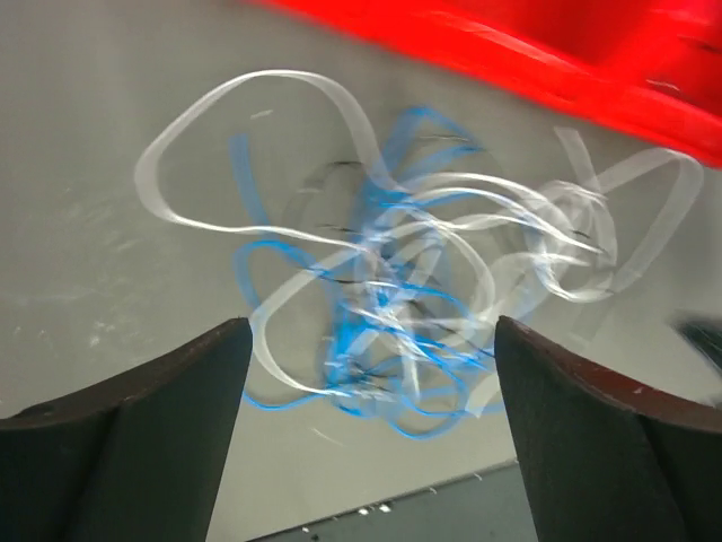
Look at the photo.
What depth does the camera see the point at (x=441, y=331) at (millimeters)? Around 307 mm.
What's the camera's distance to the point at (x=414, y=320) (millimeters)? About 300 mm from the camera.
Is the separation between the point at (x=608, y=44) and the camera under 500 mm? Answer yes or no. Yes.
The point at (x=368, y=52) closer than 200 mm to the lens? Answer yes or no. No.
